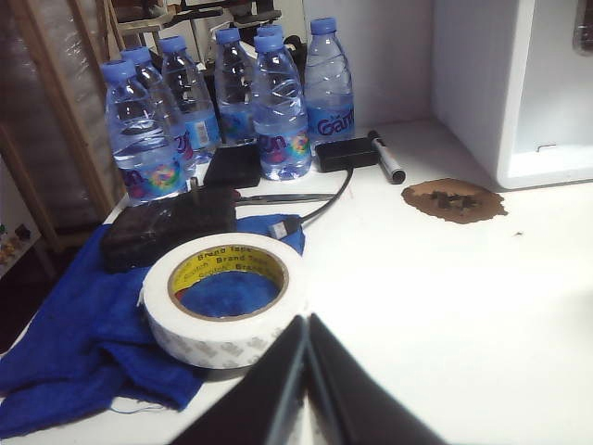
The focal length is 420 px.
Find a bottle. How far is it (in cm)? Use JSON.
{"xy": [143, 148], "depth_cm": 45.4}
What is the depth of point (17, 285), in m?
1.673
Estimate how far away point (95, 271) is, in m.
0.383
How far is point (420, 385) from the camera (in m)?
0.266
